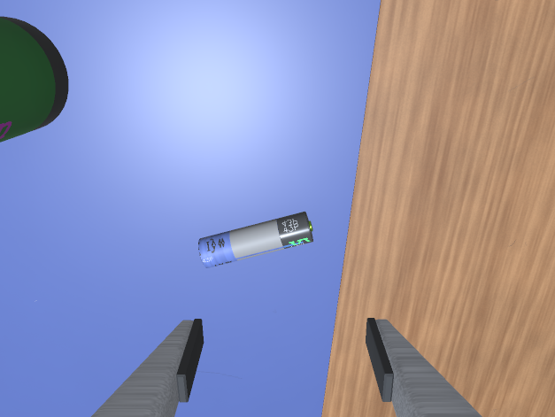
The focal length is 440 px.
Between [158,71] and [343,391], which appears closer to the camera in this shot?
[158,71]

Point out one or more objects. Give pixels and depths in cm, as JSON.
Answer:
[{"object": "battery", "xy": [256, 240], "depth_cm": 24.9}]

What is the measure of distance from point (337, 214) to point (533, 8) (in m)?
0.144

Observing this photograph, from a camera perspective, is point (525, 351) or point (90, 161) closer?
point (90, 161)

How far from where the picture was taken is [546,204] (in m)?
0.256

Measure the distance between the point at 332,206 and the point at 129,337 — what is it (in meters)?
0.162

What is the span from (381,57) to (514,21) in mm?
67

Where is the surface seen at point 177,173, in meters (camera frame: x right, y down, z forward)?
(-0.058, -0.020, 0.254)

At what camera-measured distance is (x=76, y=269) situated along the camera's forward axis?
27.8 cm

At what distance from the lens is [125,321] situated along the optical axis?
29.1 centimetres

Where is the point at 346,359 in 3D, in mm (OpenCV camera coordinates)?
(47, 102, 297)

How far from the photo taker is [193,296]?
283 mm

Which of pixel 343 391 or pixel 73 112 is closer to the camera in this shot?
pixel 73 112

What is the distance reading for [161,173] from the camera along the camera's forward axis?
10.02 inches

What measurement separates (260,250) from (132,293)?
9.5cm

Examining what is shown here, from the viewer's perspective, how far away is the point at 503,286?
27.5 centimetres

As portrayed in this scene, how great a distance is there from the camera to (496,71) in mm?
231

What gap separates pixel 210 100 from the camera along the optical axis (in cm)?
23.9
